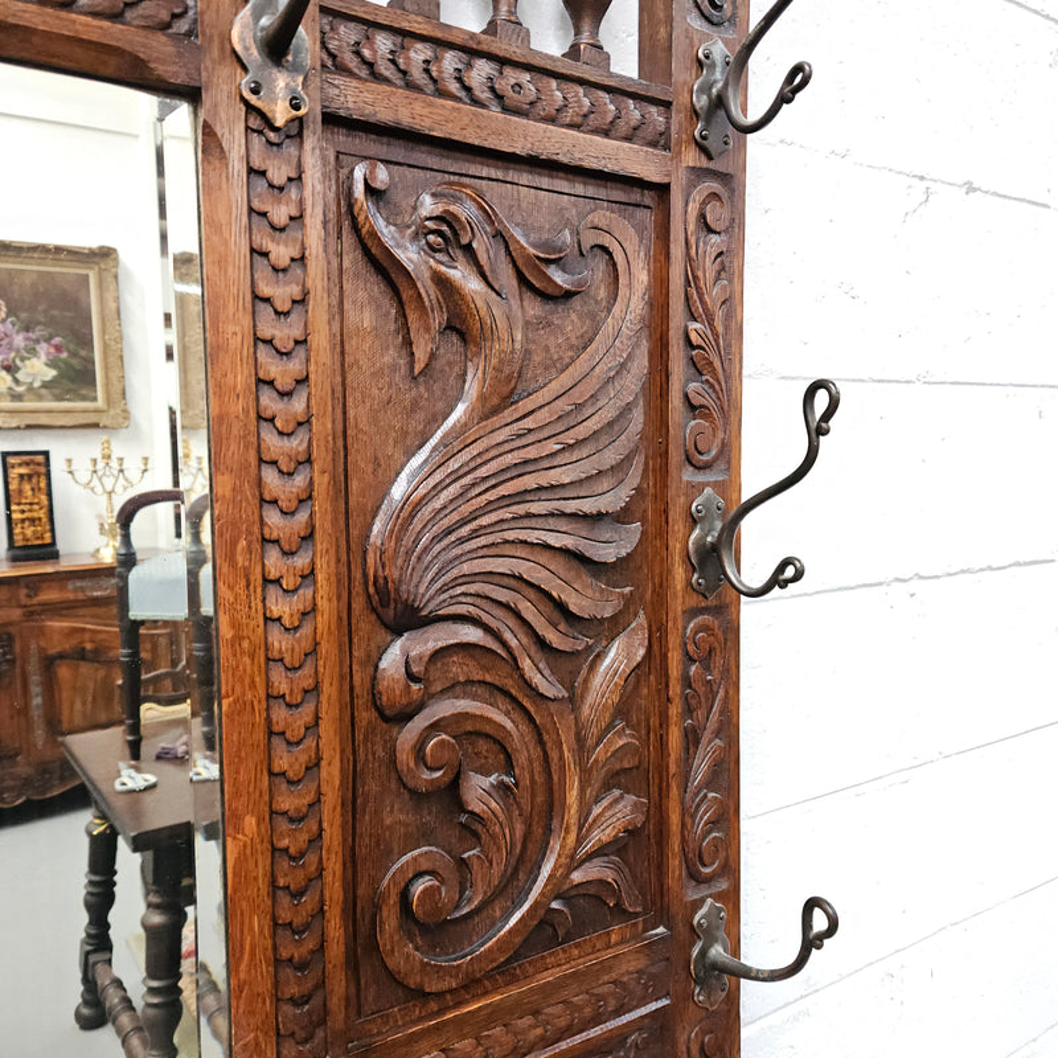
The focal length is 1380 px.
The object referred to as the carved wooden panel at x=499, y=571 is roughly five hundred twenty-one millimetres long.
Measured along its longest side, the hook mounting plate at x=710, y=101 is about seventy-six millimetres.
